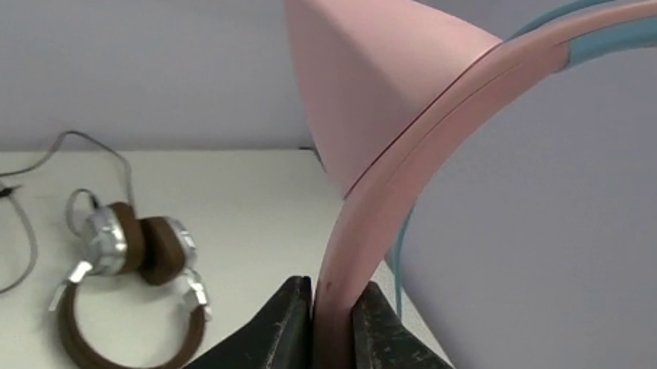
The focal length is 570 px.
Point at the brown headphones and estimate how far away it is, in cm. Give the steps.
Position in the image: (122, 244)
Endpoints: (70, 274), (203, 325)
Size in the image = √((203 − 70)² + (325 − 274)²) = 142 px
Actual size ≈ 14.6 cm
Depth = focal length × actual size ÷ size in the image = 570 × 14.6 ÷ 142 = 58.6 cm
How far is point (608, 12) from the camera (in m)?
0.113
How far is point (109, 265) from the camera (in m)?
0.597
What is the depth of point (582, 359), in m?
0.791
